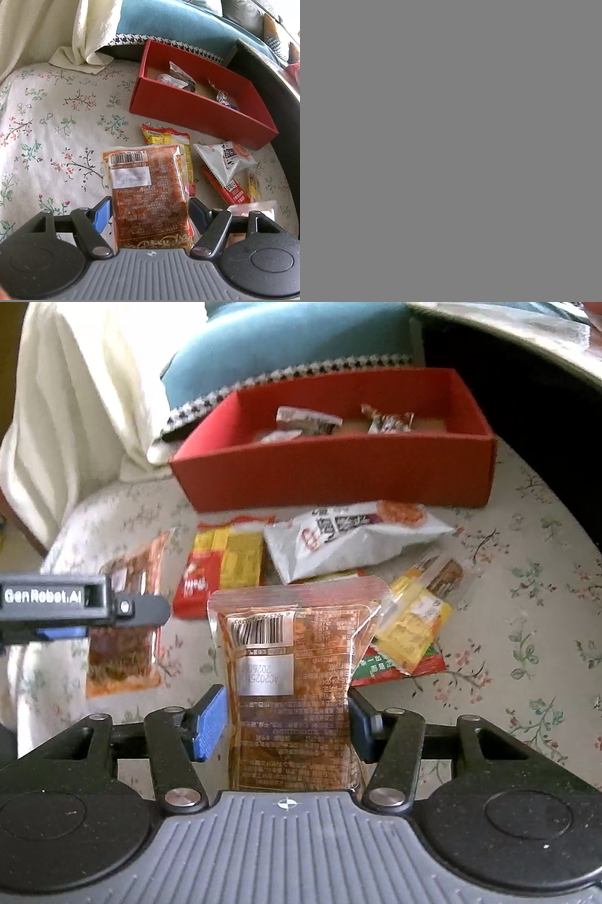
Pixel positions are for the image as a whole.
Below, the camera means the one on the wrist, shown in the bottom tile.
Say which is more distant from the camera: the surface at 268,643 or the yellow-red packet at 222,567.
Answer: yellow-red packet at 222,567
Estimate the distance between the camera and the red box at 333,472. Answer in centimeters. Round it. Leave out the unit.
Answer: 27
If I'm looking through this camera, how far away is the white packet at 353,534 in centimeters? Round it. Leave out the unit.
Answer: 24
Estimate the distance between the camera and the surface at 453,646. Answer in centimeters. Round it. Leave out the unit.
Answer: 21
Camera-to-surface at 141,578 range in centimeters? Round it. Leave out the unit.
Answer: 21
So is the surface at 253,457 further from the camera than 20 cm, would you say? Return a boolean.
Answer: True
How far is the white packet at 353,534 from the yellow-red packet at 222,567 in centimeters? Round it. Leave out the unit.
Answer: 11
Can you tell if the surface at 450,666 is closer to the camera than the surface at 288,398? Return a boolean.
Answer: True
